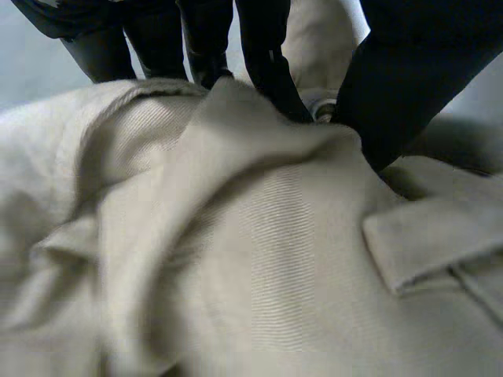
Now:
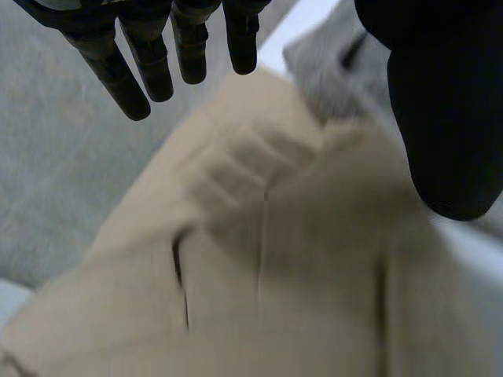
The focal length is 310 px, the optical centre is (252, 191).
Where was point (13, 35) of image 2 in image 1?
out of view
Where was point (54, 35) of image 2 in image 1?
out of view
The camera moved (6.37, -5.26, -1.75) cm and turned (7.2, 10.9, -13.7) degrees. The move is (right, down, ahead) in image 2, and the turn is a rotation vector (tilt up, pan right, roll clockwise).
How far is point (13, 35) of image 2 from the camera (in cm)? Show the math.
Same point in image 1: out of view, so can't triangulate
Depth by eye ≈ 38.0 cm
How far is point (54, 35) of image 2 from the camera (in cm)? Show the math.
Same point in image 1: out of view, so can't triangulate
Depth by eye ≈ 39.7 cm
